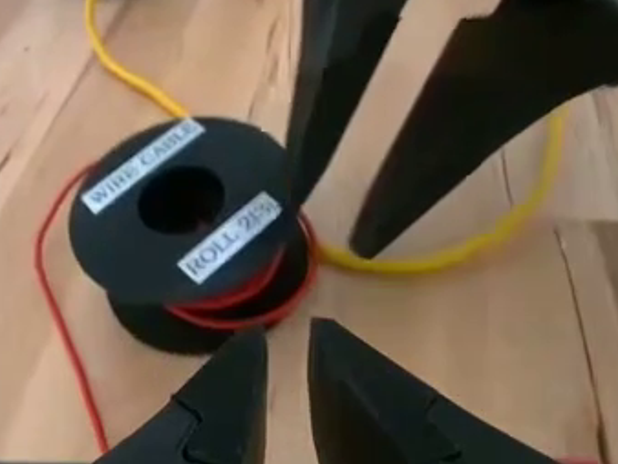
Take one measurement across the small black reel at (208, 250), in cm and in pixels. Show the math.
Physical size ~ 6.8 cm
Endpoints: (135, 133), (251, 317)
Size in pixels = sqrt((251 - 135)**2 + (317 - 133)**2) = 218 px
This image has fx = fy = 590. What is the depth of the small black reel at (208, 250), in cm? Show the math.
Distance from the camera = focal length * physical size / size in pixels = 590 * 6.8 / 218 = 18.4 cm
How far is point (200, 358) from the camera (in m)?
0.18
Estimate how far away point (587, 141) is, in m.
0.21
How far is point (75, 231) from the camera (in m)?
0.17
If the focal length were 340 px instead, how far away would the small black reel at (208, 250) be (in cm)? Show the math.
Distance from the camera = focal length * physical size / size in pixels = 340 * 6.8 / 218 = 10.6 cm
